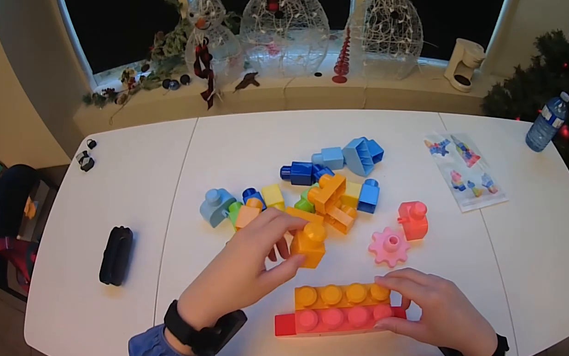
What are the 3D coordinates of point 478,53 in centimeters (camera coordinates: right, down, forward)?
(96.9, -67.4, 111.2)

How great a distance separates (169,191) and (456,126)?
66.1cm

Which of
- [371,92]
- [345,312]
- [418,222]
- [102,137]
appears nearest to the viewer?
[345,312]

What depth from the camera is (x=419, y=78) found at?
1272 mm

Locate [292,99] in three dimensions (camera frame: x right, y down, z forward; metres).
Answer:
(0.033, -0.376, 1.328)

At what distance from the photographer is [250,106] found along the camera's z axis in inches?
52.01

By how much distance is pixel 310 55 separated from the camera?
1251 mm

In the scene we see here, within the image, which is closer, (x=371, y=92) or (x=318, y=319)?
(x=318, y=319)

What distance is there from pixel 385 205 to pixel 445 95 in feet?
3.581

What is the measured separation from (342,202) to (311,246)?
0.182 metres

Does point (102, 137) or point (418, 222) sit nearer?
point (418, 222)

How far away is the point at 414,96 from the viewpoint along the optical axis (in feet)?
4.195

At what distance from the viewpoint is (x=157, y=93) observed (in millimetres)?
1332

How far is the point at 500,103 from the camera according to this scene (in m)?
0.902

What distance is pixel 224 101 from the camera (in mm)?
1323

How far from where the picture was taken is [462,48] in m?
1.114

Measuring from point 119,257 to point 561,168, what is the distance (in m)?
1.063

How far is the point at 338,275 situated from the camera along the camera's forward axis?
420 mm

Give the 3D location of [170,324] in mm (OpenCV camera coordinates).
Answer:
(-127, 150, 254)

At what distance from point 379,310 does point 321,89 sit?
1166 millimetres

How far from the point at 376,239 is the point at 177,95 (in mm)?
1229

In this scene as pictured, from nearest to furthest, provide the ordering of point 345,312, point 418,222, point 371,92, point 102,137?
1. point 345,312
2. point 418,222
3. point 102,137
4. point 371,92
